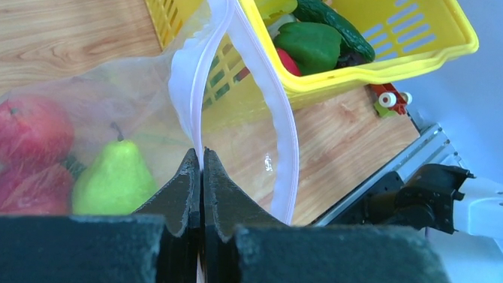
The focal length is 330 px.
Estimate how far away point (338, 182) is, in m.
0.538
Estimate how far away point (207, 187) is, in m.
0.100
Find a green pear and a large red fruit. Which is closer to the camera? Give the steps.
Green pear: at (114, 186), depth ≈ 26.0 cm
Large red fruit: at (30, 128), depth ≈ 29.6 cm
Compare the depths: 26.0 < 29.6
Closer to the camera: green pear
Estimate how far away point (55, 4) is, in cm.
44.8
